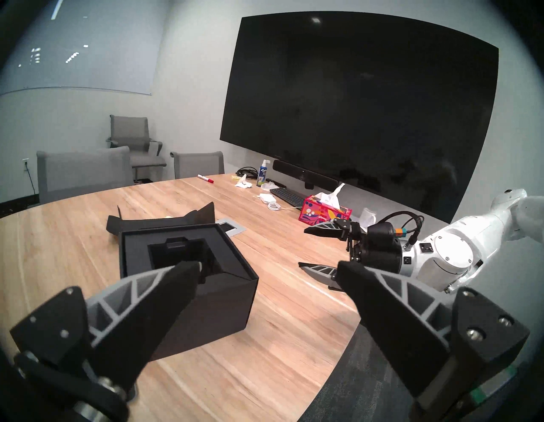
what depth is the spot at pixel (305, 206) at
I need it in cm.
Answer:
102.3 centimetres.
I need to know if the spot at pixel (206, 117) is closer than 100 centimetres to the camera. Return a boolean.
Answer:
False
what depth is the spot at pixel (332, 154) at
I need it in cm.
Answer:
119.9 centimetres.
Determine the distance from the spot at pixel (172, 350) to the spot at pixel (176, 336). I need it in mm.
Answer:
41 millimetres.
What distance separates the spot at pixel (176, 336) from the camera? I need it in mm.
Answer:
328 millimetres.
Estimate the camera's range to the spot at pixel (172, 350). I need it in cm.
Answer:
33.7 centimetres.
